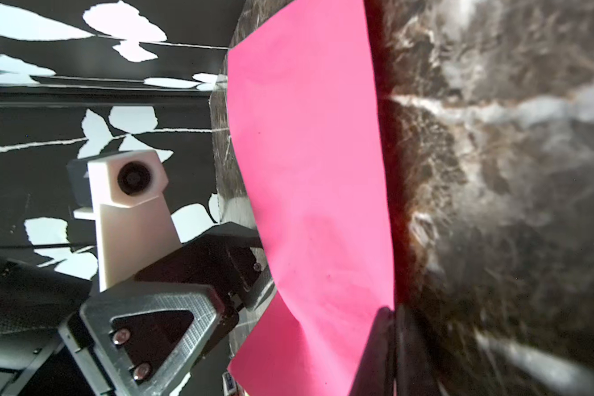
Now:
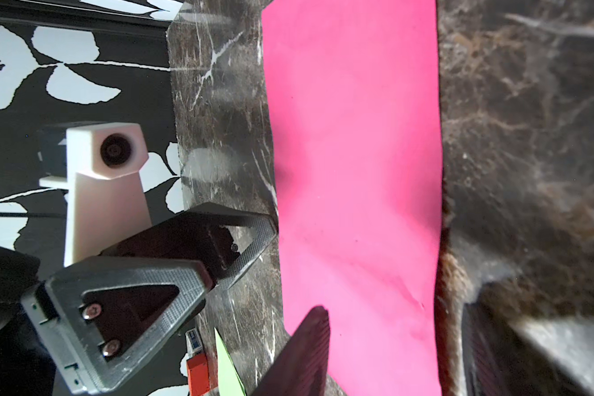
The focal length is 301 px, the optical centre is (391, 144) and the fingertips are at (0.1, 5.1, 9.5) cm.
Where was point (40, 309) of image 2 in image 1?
[73, 339]
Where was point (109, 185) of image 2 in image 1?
[133, 213]
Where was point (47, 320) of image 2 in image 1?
[79, 349]
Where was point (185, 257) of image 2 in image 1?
[202, 282]
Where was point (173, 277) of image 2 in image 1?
[187, 303]
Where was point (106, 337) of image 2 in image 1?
[136, 361]
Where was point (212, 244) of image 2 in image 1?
[233, 266]
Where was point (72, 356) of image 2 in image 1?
[108, 381]
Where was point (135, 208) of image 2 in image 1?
[163, 235]
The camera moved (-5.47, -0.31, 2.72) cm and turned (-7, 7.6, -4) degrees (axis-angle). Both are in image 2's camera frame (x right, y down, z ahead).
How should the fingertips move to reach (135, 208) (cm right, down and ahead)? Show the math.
In image 1: (163, 235)
Lens distortion: small
With the camera's turn undone = (163, 235) rotated by (7, -7.6, 4) degrees = (95, 186)
Disparity in x = 95 − 135 = -40 px
Pixels from centre = 95 − 391 = -296 px
Depth = (focal length × move right − pixels from centre × move ahead) ÷ disparity = (301 × (-5.47) − (-296) × 2.72) ÷ (-40) = (-1646.47 − (-805.12)) ÷ (-40) = -841.35 ÷ (-40) = 21.0 cm
Right of the camera ≈ -17.9 cm
Down from the camera ≈ 4.1 cm
From the fingertips = (right, down, depth) − fingertips = (-17.9, 4.1, 21.0) − (0.1, 5.1, 9.5) = (-18.0, -1.0, 11.5) cm
Is that point where the fingertips would close? no
